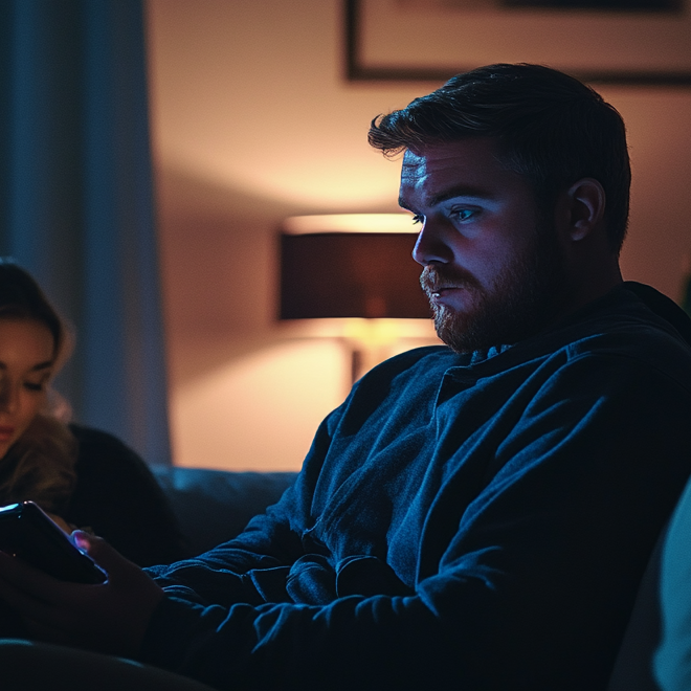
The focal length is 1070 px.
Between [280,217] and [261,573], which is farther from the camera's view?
[280,217]

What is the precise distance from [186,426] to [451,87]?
2.18 meters

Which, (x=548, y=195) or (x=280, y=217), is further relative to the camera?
(x=280, y=217)

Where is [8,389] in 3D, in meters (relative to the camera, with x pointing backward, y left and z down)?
(-1.76, 0.56, 0.07)

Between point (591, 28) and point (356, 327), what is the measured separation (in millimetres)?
1244

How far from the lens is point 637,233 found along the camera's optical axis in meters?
3.32

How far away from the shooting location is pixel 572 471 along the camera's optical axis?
2.94ft

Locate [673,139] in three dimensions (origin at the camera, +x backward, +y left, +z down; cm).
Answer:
(-332, -101, -64)

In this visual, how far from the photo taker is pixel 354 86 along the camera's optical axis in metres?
3.29

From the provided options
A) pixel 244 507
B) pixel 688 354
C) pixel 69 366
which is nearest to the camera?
pixel 688 354

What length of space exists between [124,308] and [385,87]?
1.05 metres

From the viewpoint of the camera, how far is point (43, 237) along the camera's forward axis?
10.1 feet

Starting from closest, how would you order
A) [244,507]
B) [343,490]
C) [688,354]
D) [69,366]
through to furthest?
[688,354] → [343,490] → [244,507] → [69,366]

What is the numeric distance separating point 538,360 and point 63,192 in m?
2.33

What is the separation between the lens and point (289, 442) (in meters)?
3.25

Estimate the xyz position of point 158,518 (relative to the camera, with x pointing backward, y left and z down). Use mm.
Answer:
(-1700, 299, 277)

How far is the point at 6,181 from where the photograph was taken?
10.2 feet

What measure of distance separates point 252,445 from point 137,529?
1.56 metres

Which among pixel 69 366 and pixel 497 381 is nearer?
pixel 497 381

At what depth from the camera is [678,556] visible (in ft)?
2.65

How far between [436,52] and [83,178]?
1137 mm

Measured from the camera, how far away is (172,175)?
3261 mm

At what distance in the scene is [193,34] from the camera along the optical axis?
10.7 feet
